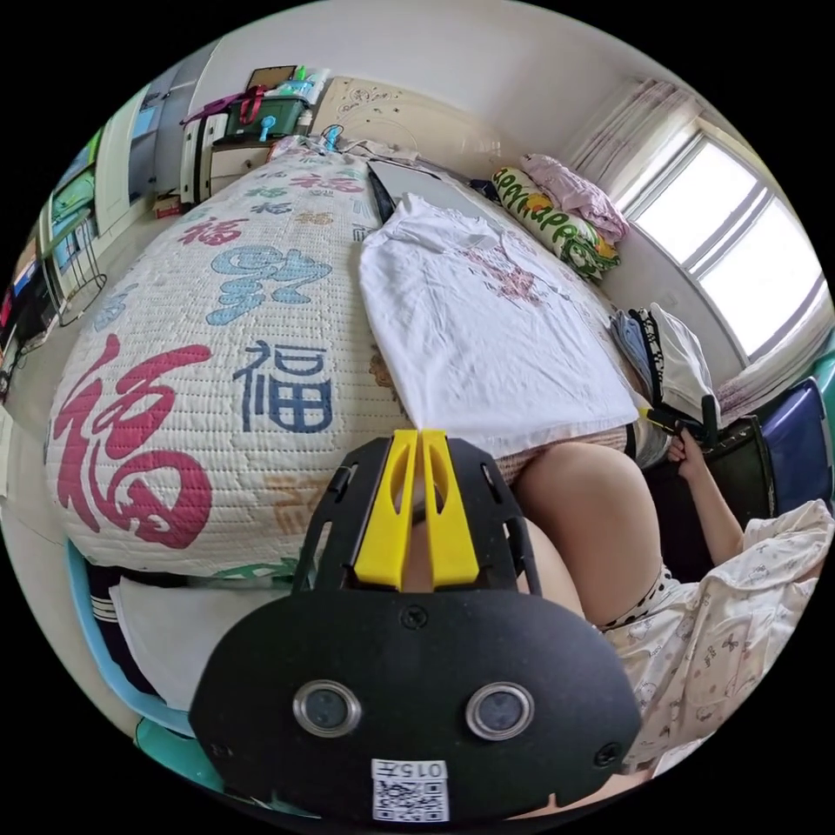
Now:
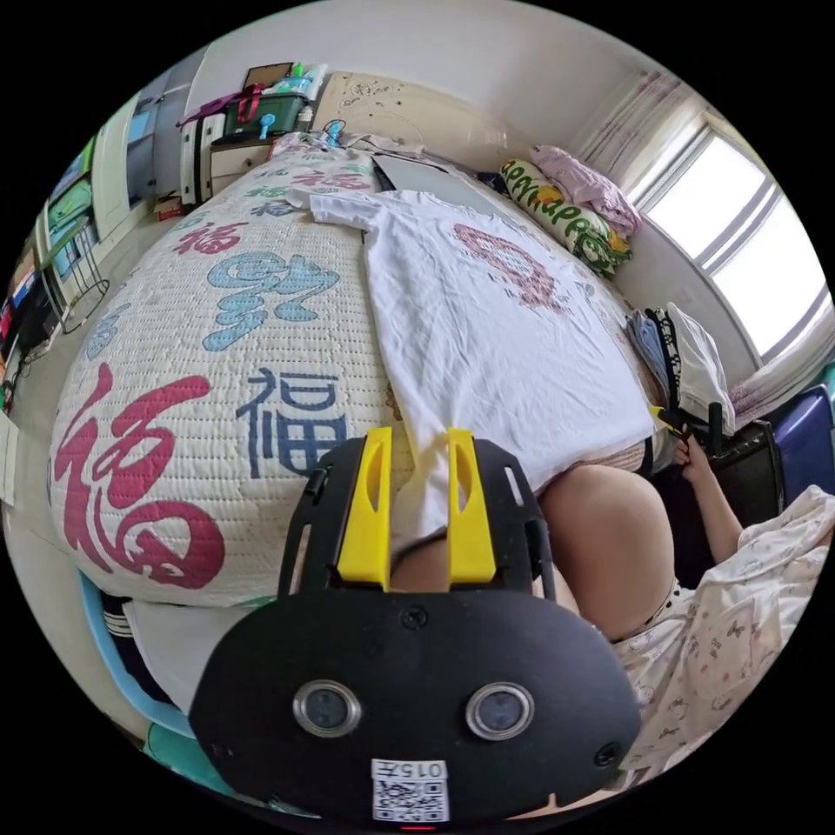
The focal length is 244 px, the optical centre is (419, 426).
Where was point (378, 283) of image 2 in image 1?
[367, 273]
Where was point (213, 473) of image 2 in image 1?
[208, 426]
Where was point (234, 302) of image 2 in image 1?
[235, 286]
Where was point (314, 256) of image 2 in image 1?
[309, 250]
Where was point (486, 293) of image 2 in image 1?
[466, 284]
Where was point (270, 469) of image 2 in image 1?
[260, 423]
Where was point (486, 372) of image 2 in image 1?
[462, 349]
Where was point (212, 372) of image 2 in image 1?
[213, 342]
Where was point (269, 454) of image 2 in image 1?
[260, 411]
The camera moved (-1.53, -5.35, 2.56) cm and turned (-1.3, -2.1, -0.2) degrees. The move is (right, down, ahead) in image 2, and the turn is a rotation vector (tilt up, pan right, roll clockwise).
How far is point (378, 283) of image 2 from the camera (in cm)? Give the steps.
In image 1: (367, 273)
Lens distortion: too large to triangulate
Depth ≈ 39.6 cm
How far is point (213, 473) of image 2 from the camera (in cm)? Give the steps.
In image 1: (208, 426)
Lens distortion: too large to triangulate
Depth ≈ 19.0 cm
